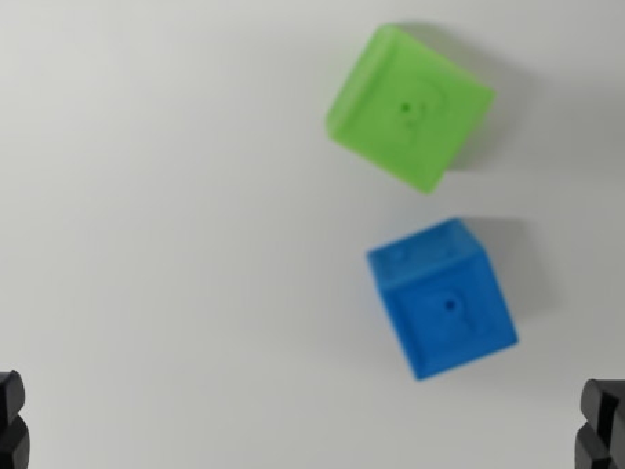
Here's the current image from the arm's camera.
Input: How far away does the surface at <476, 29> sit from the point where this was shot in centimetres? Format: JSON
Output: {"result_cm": 34.8}
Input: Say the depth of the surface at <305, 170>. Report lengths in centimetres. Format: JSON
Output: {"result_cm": 36.7}
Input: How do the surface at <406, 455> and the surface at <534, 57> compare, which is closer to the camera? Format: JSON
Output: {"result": "surface at <534, 57>"}
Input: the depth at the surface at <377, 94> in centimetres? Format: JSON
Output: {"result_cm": 30.8}
